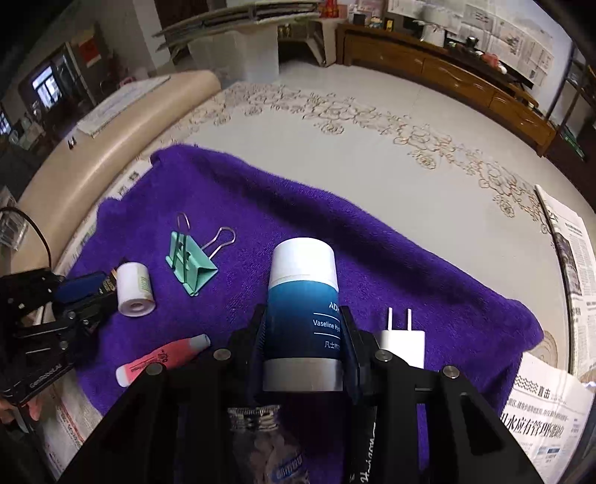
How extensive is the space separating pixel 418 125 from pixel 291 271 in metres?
0.27

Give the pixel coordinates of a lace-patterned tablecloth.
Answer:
[335,123]

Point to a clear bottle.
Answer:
(268, 439)

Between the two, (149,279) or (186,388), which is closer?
(186,388)

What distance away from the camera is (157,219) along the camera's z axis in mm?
177

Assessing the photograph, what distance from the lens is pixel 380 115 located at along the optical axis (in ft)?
0.81

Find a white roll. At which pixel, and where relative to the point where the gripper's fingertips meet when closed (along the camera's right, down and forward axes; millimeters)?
(134, 289), offset (-115, -13, -4)

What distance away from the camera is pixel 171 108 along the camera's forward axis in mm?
260

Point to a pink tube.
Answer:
[160,359]

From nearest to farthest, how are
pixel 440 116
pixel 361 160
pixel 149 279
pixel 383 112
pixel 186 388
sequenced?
pixel 186 388 < pixel 149 279 < pixel 361 160 < pixel 383 112 < pixel 440 116

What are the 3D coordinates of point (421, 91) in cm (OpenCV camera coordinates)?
(83.4, -114.1, 114.1)

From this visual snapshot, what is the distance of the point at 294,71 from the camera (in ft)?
4.25

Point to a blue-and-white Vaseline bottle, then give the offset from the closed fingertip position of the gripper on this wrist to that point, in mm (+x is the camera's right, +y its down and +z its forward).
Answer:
(304,290), offset (0, -20, -27)

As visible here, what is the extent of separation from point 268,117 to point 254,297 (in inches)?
8.95

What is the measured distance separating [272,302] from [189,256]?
0.233ft

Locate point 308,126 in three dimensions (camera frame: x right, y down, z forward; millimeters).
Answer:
(7, -147, 237)

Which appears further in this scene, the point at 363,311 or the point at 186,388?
the point at 363,311

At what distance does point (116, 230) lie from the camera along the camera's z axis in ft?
0.50

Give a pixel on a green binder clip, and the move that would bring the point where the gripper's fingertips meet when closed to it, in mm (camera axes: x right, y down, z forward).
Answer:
(190,261), offset (-74, -32, 8)

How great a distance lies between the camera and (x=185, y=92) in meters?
0.27

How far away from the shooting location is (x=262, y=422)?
3.44 inches

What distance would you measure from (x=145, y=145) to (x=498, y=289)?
17.91 inches

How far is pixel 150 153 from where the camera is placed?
0.803ft
